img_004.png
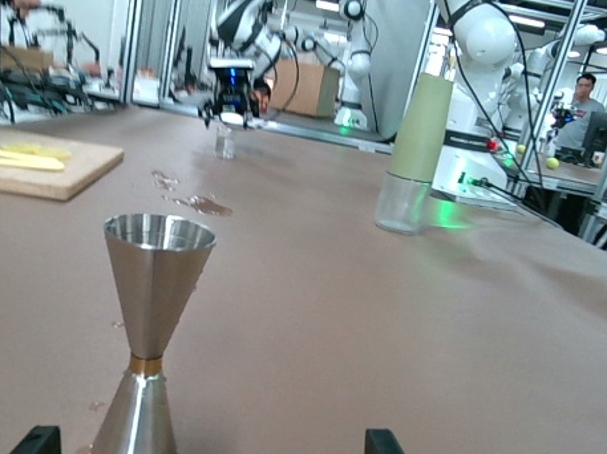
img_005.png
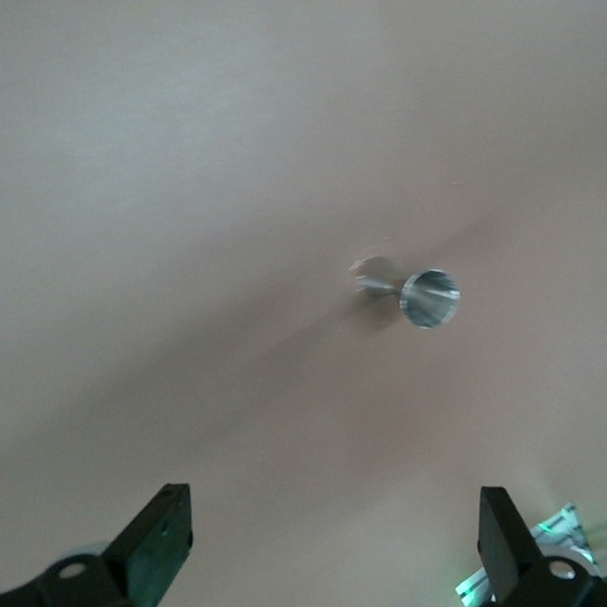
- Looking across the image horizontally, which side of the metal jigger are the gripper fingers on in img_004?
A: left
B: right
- B: right
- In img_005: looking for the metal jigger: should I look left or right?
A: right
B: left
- A: right
